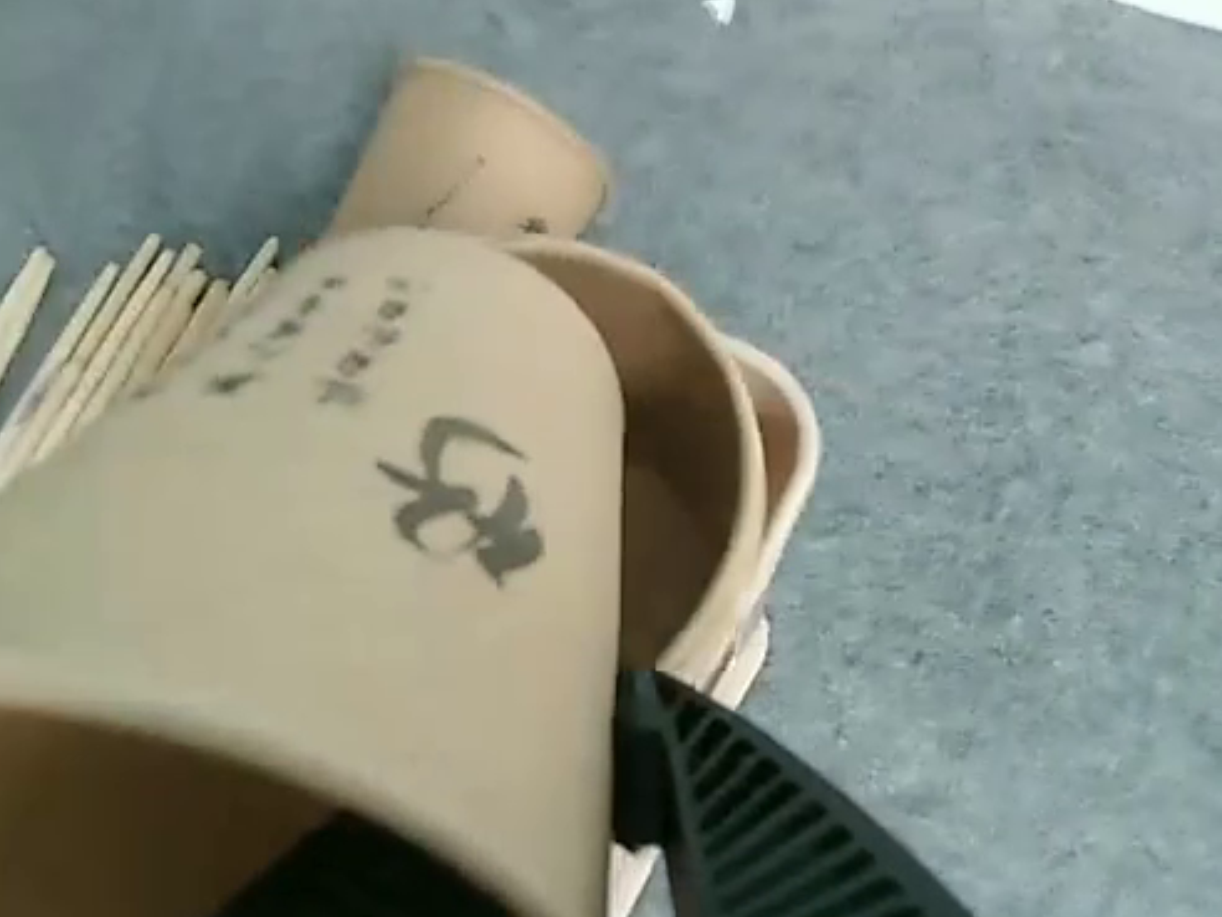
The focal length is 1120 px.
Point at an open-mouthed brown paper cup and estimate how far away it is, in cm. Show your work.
Position in the image: (465, 155)
Endpoints: (368, 146), (594, 152)
Size in pixels = √((594 − 368)² + (152 − 146)²) = 226 px
Actual size ≈ 6.2 cm
Depth = focal length × actual size ÷ size in pixels = 1120 × 6.2 ÷ 226 = 30.7 cm
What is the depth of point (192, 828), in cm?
13.1
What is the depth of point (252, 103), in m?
0.384
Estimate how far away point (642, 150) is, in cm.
37.7
